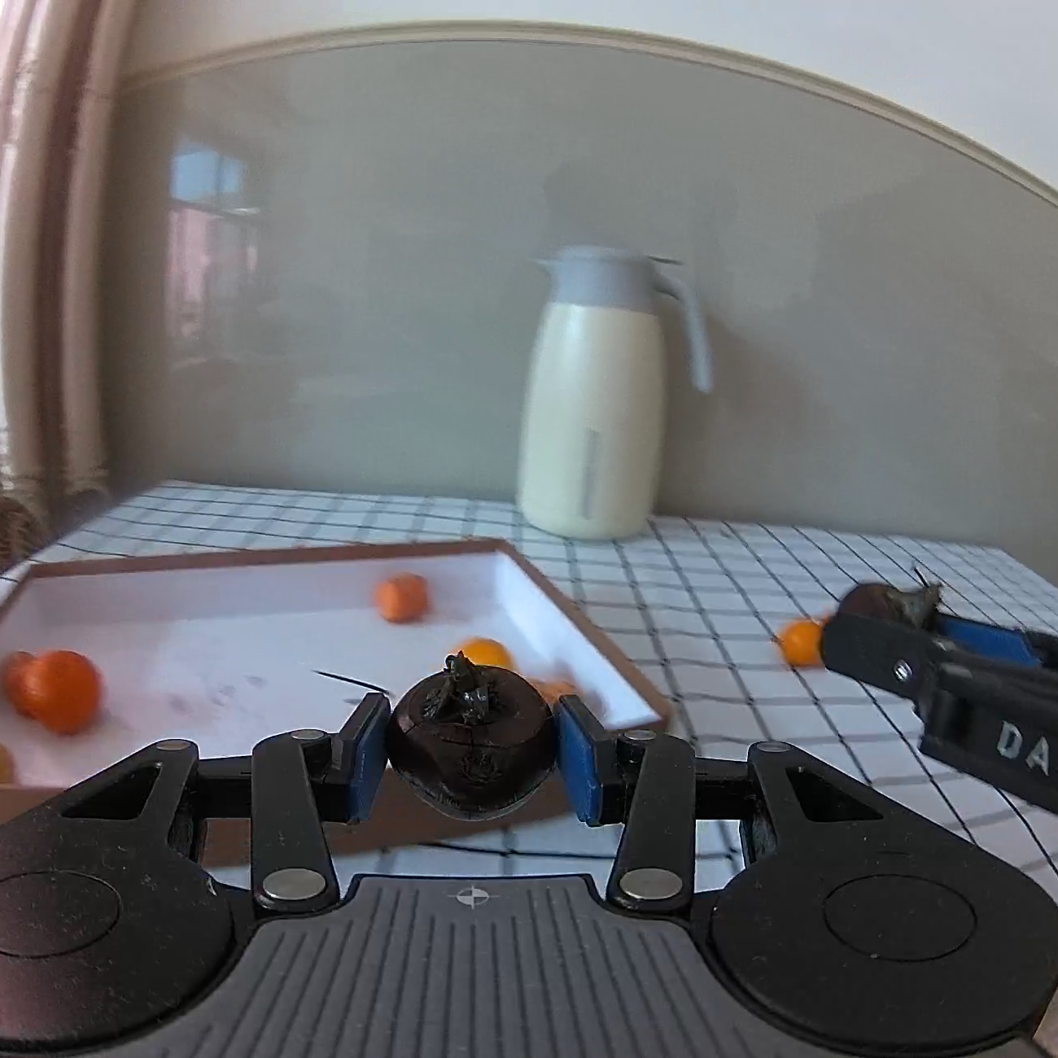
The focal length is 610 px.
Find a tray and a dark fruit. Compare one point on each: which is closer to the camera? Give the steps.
Tray: at (204, 648), depth ≈ 34.0 cm
Dark fruit: at (471, 736), depth ≈ 12.4 cm
Compare the depths: 12.4 < 34.0
Answer: dark fruit
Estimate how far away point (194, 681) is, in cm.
30.7
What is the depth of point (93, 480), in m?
0.641
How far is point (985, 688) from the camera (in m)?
0.086
